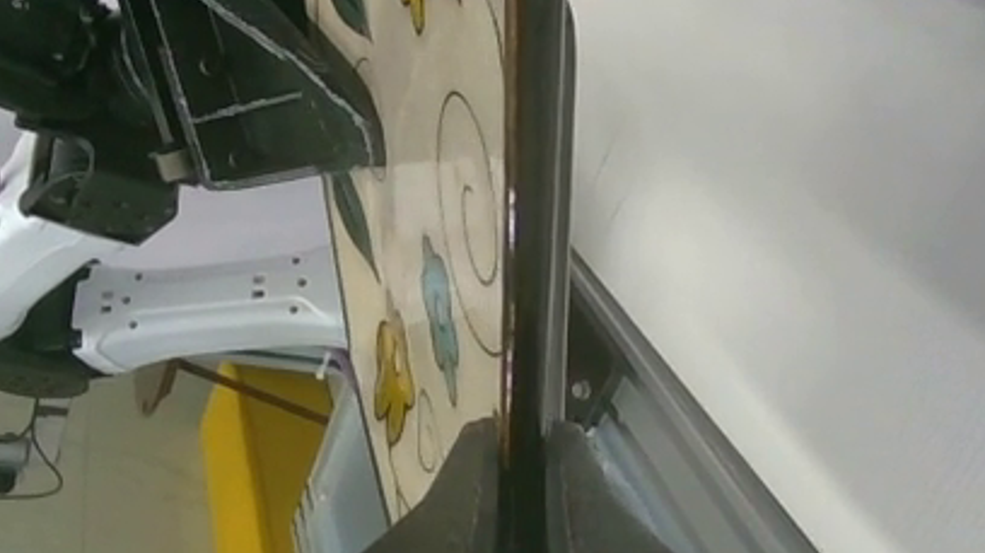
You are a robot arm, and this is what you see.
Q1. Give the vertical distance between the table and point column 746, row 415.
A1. 0 millimeters

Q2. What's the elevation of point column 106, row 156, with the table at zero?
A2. 325 millimeters

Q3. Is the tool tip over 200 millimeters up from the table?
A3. yes

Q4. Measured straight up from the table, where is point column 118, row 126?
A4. 323 millimeters

